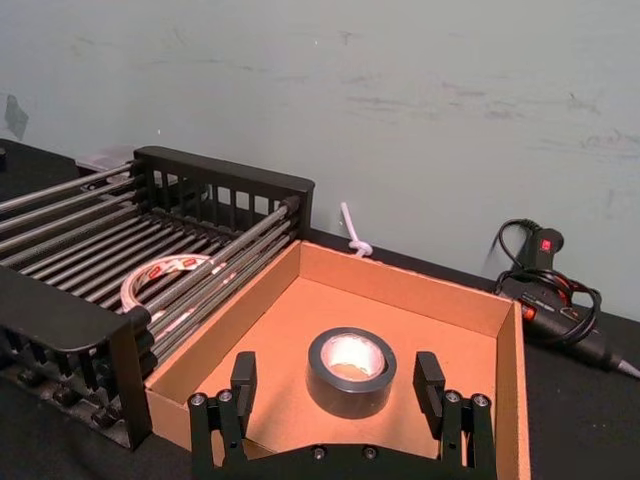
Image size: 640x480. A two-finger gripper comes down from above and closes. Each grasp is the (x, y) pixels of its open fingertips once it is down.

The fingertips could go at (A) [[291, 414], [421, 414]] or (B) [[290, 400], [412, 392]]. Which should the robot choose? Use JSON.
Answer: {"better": "B", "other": "slips"}

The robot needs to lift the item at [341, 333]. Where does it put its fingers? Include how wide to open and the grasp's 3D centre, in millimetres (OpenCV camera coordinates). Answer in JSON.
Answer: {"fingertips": [[291, 368], [407, 389]], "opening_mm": 81, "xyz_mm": [18, 93, 273]}

